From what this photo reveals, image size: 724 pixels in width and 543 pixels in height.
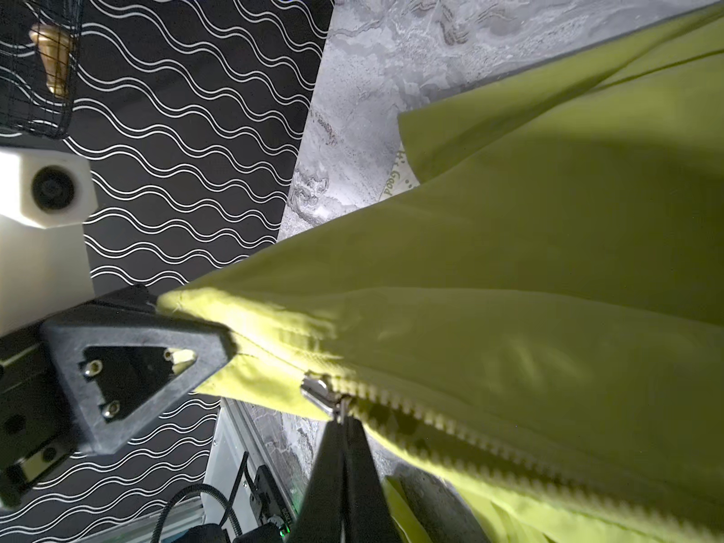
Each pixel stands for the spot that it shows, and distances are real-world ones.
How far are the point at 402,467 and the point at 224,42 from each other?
1.860 ft

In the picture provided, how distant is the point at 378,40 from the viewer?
1.212 feet

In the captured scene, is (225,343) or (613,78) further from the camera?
(613,78)

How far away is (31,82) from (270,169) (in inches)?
11.97

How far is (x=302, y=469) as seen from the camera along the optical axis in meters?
0.408

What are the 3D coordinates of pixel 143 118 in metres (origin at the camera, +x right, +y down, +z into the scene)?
(-0.305, -0.200, 0.400)

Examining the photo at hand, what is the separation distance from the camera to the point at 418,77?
0.319 metres

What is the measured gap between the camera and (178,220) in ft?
1.529

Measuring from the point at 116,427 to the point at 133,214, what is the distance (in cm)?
38.9

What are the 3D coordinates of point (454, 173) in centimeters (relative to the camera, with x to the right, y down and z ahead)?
(6.6, -6.6, 22.1)

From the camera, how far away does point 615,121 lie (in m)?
0.169

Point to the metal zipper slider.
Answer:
(318, 390)

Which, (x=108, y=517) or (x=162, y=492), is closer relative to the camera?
(x=108, y=517)

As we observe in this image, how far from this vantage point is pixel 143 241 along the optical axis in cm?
44.3

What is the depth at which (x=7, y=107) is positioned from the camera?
1.032ft

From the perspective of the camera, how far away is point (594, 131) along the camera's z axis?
0.176m

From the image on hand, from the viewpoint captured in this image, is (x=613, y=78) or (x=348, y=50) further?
(x=348, y=50)

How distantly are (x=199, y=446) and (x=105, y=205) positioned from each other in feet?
1.591
